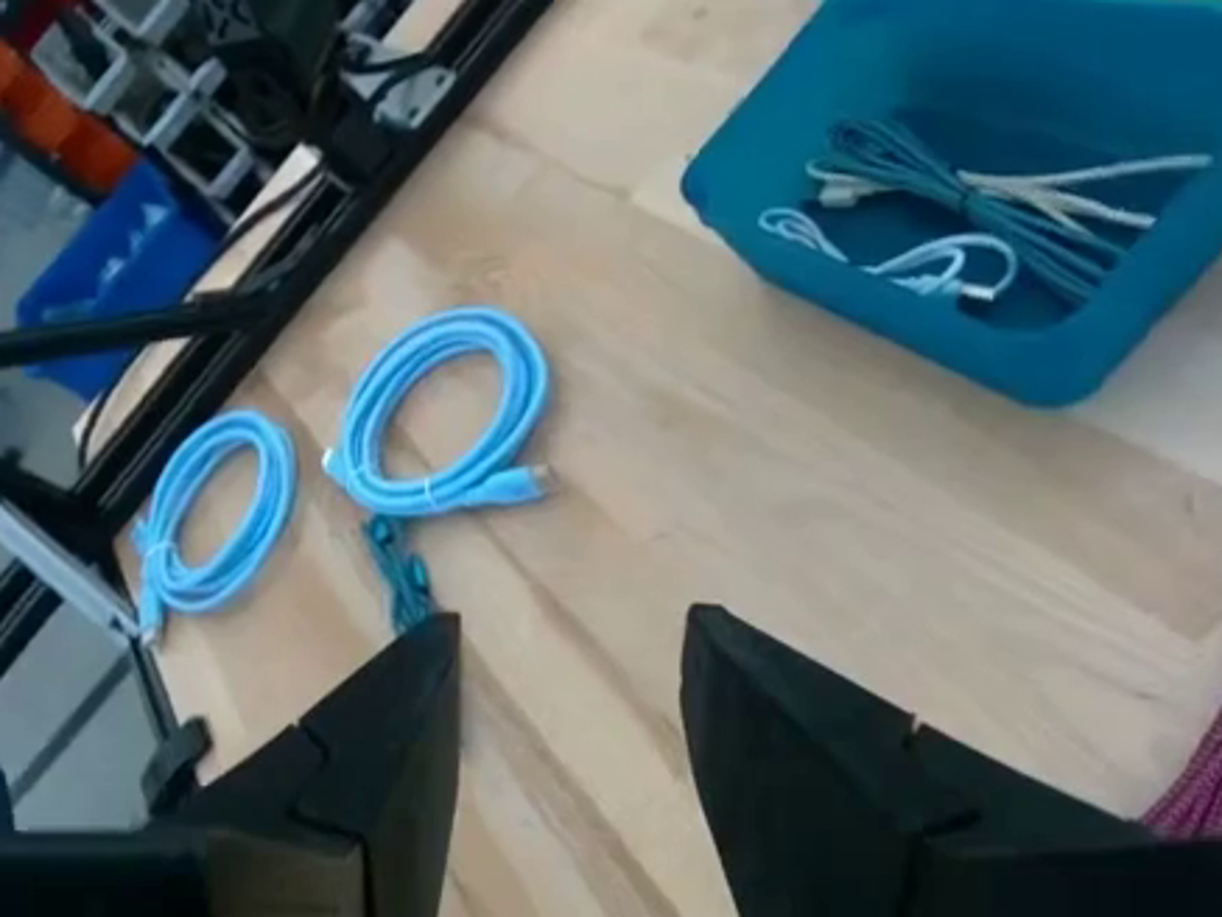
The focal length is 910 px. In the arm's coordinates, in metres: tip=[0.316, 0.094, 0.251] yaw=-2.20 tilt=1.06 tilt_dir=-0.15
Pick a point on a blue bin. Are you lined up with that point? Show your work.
Blue bin: pixel (1050, 82)
Where the gripper would land if lowered straight down: (1042, 871)
Error right in the picture ≈ 0.088 m
Error up in the picture ≈ 0.280 m
Picture right, in the arm's axes = (cos(yaw), sin(yaw)) = (cos(-2.20), sin(-2.20)) = (-0.589, -0.808)
Picture up, in the arm's axes = (-sin(yaw), cos(yaw)) = (0.808, -0.589)
Move = error right × picture right + error up × picture up = 0.088 × (-0.589, -0.808) + 0.280 × (0.808, -0.589) = (0.174, -0.236) m
Goal = tip + move = (0.316, 0.094) + (0.174, -0.236) = (0.490, -0.142) m
Distance to move = √(0.174² + (-0.236)²) = 0.293 m
Lined up (within 0.02 m)? 0.293 ≥ 0.02, so no
